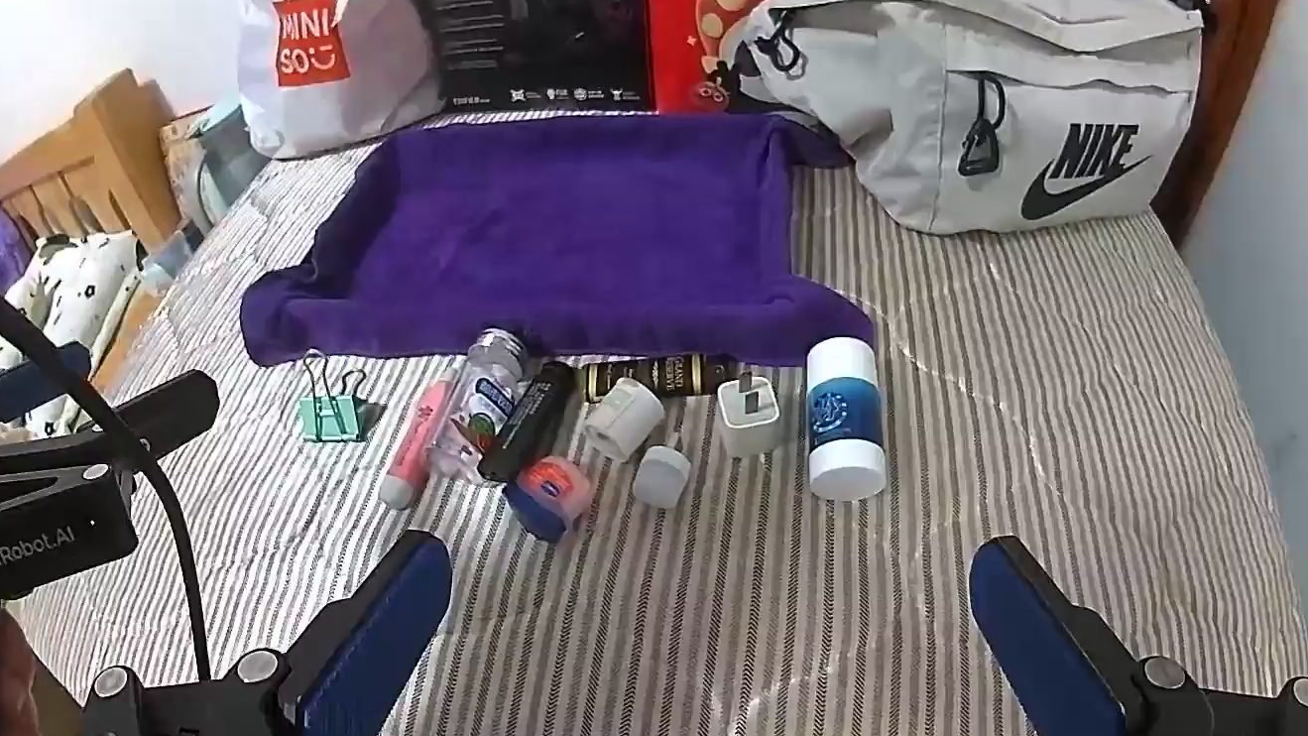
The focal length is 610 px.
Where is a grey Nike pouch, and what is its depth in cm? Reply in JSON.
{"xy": [988, 96], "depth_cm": 32.7}
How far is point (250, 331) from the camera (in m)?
0.323
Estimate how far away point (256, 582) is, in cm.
24.8
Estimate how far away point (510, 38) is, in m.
0.475
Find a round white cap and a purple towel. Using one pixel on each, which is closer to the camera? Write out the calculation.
Round white cap: pixel (850, 467), depth ≈ 26.3 cm
Purple towel: pixel (580, 234), depth ≈ 40.8 cm
Comparison: 26.3 < 40.8
Closer to the camera: round white cap
